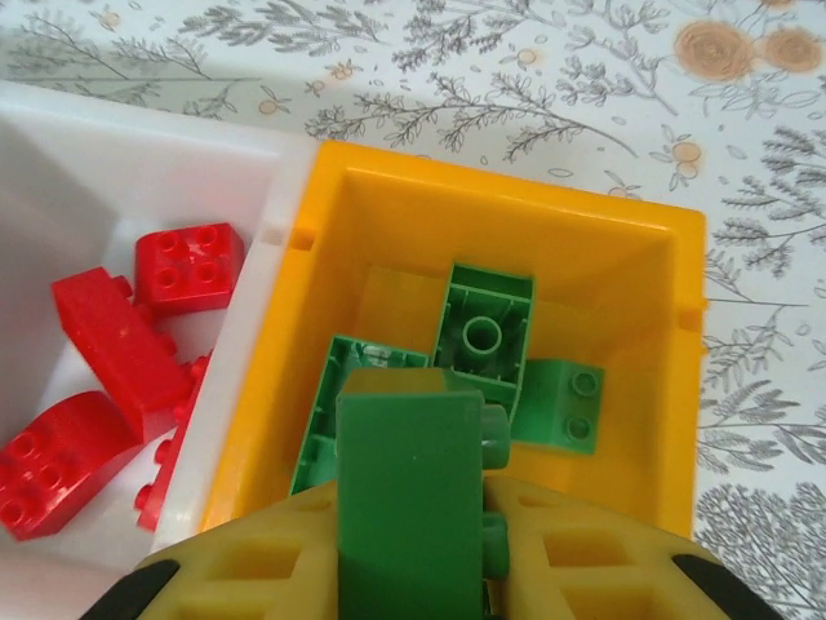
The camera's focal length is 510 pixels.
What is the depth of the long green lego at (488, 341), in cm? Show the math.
Real size: about 3.1 cm
Endpoints: (437, 332), (526, 349)
Apparent size = sqrt((526 - 437)^2 + (349 - 332)^2) = 91 px
Distance = focal length * real size / apparent size = 510 * 3.1 / 91 = 17.4 cm
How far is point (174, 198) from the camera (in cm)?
20.1
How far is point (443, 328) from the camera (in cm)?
17.9
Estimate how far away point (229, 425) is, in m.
0.132
